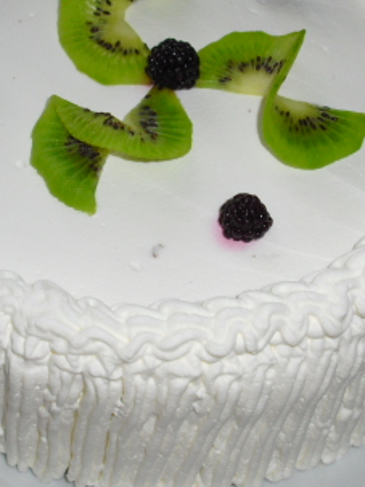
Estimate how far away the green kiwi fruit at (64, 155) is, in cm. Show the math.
Endpoints: (52, 96), (93, 214)
True span: about 4.5 cm
Span in pixels = sqrt((93 - 52)^2 + (214 - 96)^2) = 125 px
Focal length: about 1070 px
Distance from the camera = focal length * true span / span in pixels = 1070 * 4.5 / 125 = 38.5 cm
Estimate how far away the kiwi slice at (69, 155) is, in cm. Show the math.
Endpoints: (52, 96), (93, 214)
True span: about 4.5 cm
Span in pixels = sqrt((93 - 52)^2 + (214 - 96)^2) = 125 px
Distance from the camera = focal length * true span / span in pixels = 1070 * 4.5 / 125 = 38.5 cm
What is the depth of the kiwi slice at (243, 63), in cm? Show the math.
Endpoints: (198, 52), (298, 51)
True span: about 3.9 cm
Span in pixels = sqrt((298 - 198)^2 + (52 - 51)^2) = 100 px
Distance from the camera = focal length * true span / span in pixels = 1070 * 3.9 / 100 = 41.7 cm
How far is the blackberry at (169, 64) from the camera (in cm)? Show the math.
Endpoints: (146, 64), (200, 64)
True span: about 2.0 cm
Span in pixels = 200 - 146 = 54 px
Distance from the camera = focal length * true span / span in pixels = 1070 * 2.0 / 54 = 39.6 cm
